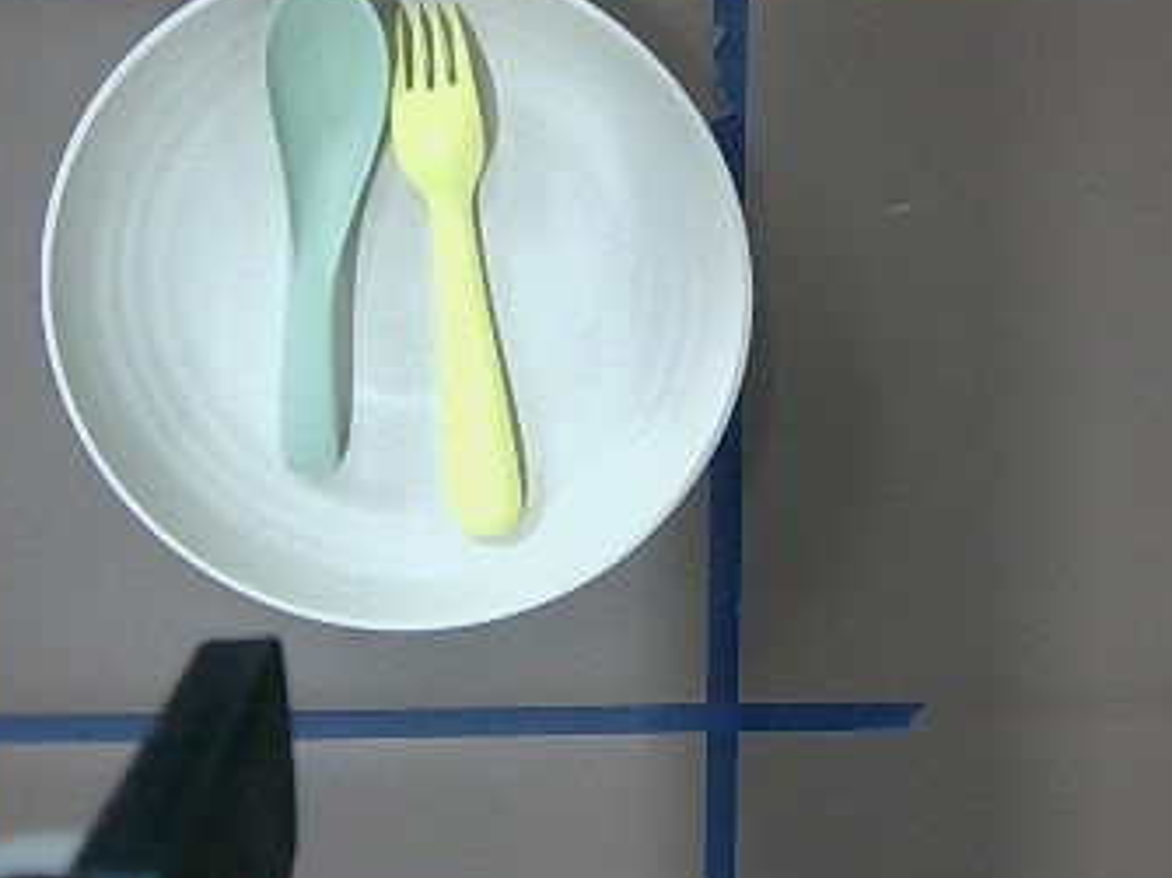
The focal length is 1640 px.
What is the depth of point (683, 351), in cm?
47.2
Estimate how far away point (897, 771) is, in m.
0.52
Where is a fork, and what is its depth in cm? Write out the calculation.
Location: (439, 141)
Edge pixels: (419, 3), (495, 536)
Span in pixels = √((495 − 419)² + (536 − 3)²) = 538 px
True span ≈ 15.6 cm
Depth = focal length × true span ÷ span in pixels = 1640 × 15.6 ÷ 538 = 47.6 cm
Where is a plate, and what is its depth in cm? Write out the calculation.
Location: (610, 204)
Edge pixels: (43, 286), (750, 286)
Span in pixels = 750 − 43 = 707 px
True span ≈ 19.6 cm
Depth = focal length × true span ÷ span in pixels = 1640 × 19.6 ÷ 707 = 45.5 cm
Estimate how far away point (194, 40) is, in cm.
44.6
